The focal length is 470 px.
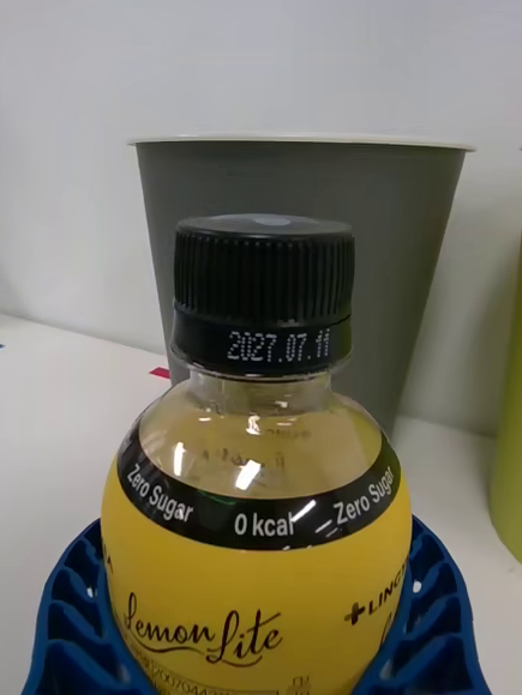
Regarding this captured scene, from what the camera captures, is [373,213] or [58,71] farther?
[58,71]

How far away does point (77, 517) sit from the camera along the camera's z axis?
0.305 m

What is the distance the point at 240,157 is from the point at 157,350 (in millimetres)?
392

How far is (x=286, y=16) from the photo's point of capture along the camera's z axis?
1.224ft

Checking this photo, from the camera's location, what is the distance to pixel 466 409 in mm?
421

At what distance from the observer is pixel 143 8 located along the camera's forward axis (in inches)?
16.64

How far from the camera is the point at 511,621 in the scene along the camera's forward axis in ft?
0.791

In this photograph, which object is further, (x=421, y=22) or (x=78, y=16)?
(x=78, y=16)

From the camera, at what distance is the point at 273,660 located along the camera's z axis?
0.088 metres

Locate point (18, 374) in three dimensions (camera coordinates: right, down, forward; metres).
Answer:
(-0.266, 0.030, 0.509)

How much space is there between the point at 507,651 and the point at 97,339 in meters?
0.534

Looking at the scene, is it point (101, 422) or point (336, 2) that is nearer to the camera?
point (336, 2)

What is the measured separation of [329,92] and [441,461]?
31.0cm

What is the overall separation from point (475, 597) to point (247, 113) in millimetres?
401

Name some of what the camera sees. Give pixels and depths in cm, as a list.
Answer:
- gray bin (388,231): 23.3 cm

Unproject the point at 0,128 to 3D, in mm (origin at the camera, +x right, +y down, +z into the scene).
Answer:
(-314, -265, 561)

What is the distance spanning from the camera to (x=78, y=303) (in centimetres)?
61.4

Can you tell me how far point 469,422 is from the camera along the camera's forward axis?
1.385 ft
